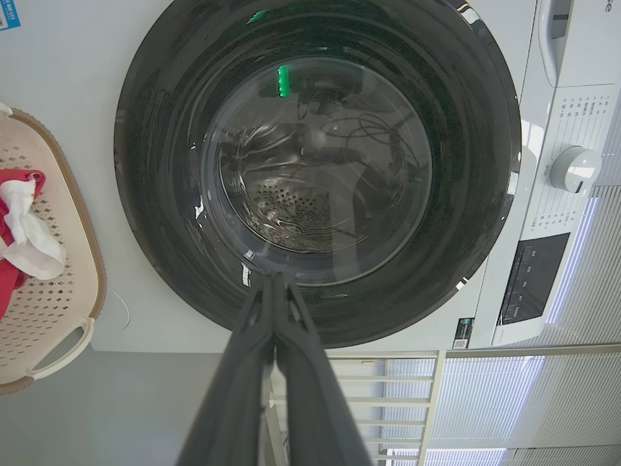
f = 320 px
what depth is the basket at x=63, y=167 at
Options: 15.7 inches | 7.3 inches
15.7 inches
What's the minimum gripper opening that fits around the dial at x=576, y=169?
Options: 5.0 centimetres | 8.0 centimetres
5.0 centimetres
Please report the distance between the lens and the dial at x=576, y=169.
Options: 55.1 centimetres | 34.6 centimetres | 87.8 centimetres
34.6 centimetres
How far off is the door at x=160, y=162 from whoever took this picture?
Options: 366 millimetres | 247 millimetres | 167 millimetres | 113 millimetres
366 millimetres
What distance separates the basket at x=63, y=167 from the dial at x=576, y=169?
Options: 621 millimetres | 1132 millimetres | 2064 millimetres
621 millimetres
